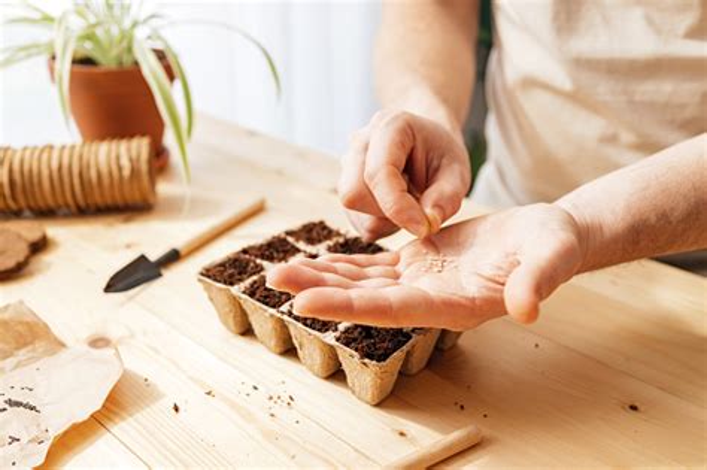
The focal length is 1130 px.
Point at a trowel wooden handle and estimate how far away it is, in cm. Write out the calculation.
Position in the image: (221, 227)
Endpoints: (179, 254), (264, 200)
Size in pixels = sqrt((264 - 179)**2 + (254 - 200)**2) = 101 px
Actual size ~ 9.5 cm
Distance from the camera = focal length * actual size / size in pixels = 1130 * 9.5 / 101 = 106.3 cm
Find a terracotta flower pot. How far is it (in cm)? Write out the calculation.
Position in the image: (115, 105)
Endpoints: (49, 61), (167, 152)
Size in pixels = sqrt((167 - 49)**2 + (152 - 61)**2) = 149 px
Actual size ~ 15.2 cm
Distance from the camera = focal length * actual size / size in pixels = 1130 * 15.2 / 149 = 115.3 cm
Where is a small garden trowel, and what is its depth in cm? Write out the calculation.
Position in the image: (175, 254)
Endpoints: (103, 291), (264, 203)
Size in pixels = sqrt((264 - 103)**2 + (291 - 203)**2) = 183 px
Actual size ~ 16.0 cm
Distance from the camera = focal length * actual size / size in pixels = 1130 * 16.0 / 183 = 98.8 cm
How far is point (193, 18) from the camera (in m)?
1.43
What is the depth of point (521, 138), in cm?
114.4
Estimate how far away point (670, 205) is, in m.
0.87
